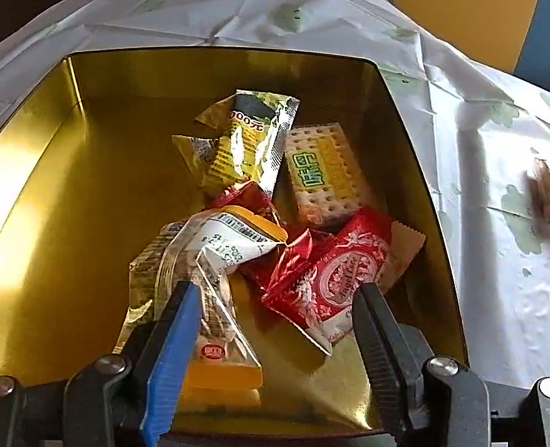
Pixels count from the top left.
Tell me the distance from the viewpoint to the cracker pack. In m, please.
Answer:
Maybe 0.246 meters.
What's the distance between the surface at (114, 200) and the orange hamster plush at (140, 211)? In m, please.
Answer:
I don't see the orange hamster plush anywhere in the frame.
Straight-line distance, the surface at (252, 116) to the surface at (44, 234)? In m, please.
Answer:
Roughly 0.166 meters.
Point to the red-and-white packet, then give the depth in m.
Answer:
(335, 285), 0.194 meters
